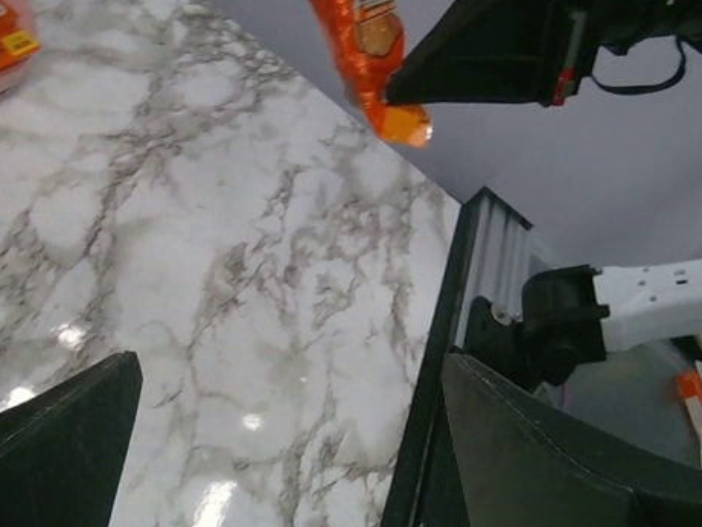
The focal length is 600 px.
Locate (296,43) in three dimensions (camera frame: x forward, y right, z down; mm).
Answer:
(766, -70, -279)

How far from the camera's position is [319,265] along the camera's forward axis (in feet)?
1.897

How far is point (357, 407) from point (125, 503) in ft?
0.698

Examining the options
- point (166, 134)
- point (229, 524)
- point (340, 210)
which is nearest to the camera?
point (229, 524)

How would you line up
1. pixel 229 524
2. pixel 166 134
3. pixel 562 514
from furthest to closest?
pixel 166 134
pixel 229 524
pixel 562 514

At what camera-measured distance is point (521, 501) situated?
9.7 centimetres

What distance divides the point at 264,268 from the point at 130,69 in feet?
0.787

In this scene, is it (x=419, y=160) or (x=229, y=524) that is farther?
(x=419, y=160)

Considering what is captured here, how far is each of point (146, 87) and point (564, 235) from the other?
0.594 meters

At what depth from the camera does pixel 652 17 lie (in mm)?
319

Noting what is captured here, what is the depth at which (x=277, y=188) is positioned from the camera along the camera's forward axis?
60.6 cm

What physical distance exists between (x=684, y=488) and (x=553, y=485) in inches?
0.77

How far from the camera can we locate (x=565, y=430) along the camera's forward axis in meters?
0.095

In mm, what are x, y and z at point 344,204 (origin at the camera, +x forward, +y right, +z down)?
(657, -7, -63)

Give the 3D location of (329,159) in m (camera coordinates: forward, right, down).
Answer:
(0.685, -0.025, -0.118)

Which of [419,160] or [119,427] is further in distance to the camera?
[419,160]

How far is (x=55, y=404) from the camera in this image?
0.337 feet

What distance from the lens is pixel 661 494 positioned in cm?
6.4

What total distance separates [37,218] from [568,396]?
58.7cm

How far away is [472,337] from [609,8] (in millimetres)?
403

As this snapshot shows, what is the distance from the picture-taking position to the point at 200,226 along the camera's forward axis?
1.699 feet

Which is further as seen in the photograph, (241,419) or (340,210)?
(340,210)

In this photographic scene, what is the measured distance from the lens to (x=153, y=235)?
1.582 feet
